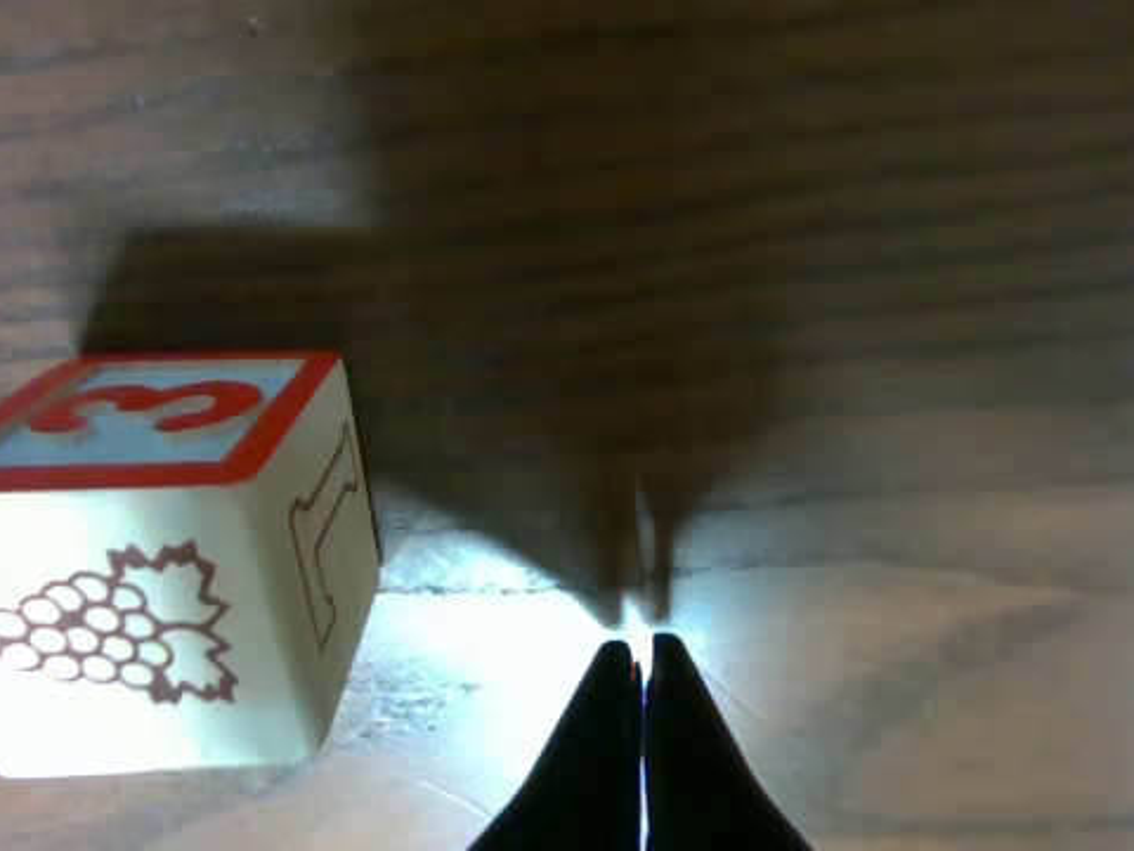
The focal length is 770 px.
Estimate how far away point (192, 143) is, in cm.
7.5
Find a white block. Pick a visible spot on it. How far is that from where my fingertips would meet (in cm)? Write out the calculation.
Where the fingertips would meet: at (627, 704), depth ≈ 9.5 cm
White block: at (128, 542), depth ≈ 6.3 cm
Forward = object depth - fingertip depth = 6.3 - 9.5 = -3.2 cm
Right of the fingertips ≈ -4.1 cm
Down from the fingertips ≈ -2.5 cm
Total distance = √(forward² + right² + down²) = √((-3.2)² + (-4.1)² + (-2.5)²) = 5.8 cm
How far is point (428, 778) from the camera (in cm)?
11.4
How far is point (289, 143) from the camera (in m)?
0.08
